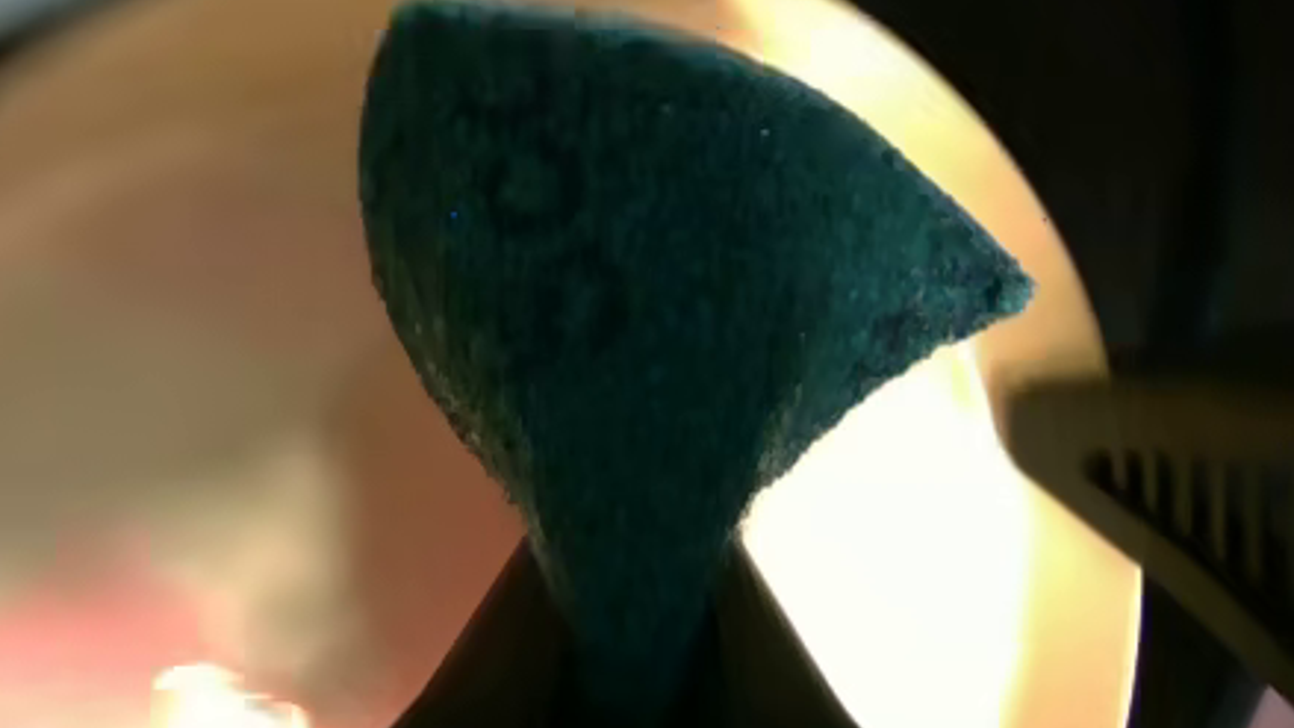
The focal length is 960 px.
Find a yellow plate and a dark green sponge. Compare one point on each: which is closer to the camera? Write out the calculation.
Yellow plate: pixel (75, 464), depth ≈ 11.2 cm
Dark green sponge: pixel (676, 260), depth ≈ 7.4 cm
Compare the depths: 7.4 < 11.2
Closer: dark green sponge
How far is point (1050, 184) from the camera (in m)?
0.174
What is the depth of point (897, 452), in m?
0.151
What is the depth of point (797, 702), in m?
0.063
